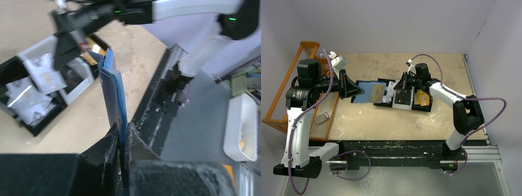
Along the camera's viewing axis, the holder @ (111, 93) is 14.1 centimetres out.
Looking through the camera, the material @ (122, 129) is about 11.9 centimetres away.
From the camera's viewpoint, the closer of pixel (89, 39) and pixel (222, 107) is pixel (89, 39).
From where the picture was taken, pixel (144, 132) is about 59.0 centimetres away.
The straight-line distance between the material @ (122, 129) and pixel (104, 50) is 51.7 centimetres.
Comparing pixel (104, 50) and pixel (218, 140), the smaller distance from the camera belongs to pixel (104, 50).
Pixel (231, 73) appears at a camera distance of 82.8 centimetres.
